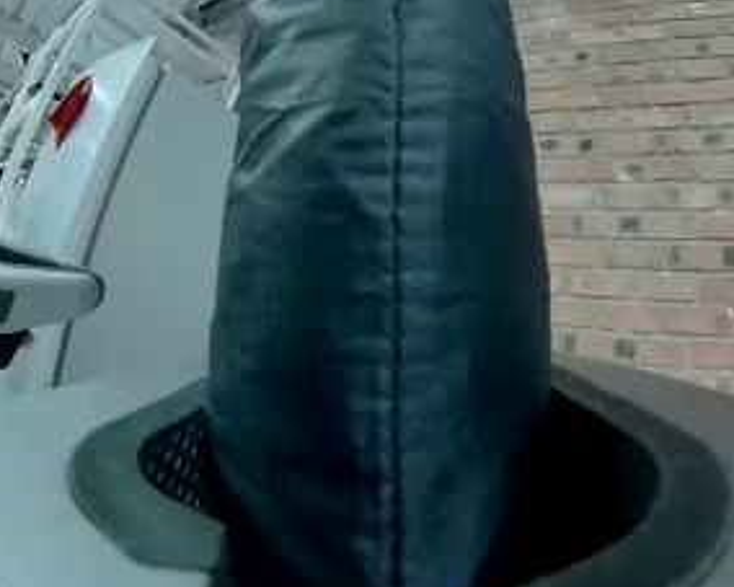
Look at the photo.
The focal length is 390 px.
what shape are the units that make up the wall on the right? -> Rectangular, like bricks
Which is the closer of the two, the surface at <135, 34> or the surface at <288, 417>? -> The surface at <288, 417> is closer to the camera.
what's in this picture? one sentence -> A dark, seamed, leathery-looking sleeve or cover fills the middle of the view in front of a dark-rimmed opening, with a brick wall on the right and white panels and framework on the left.
Is the surface at <360, 164> nearer to the camera than the surface at <151, 182>, or the other way round? -> Closer: the surface at <360, 164>
Guess how far the spot at <383, 352> is from the lens. Give it in cm. -> 6.9 centimetres or so.
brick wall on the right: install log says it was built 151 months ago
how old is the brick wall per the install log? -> 151 months
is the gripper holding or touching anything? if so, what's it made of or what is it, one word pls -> Unclear
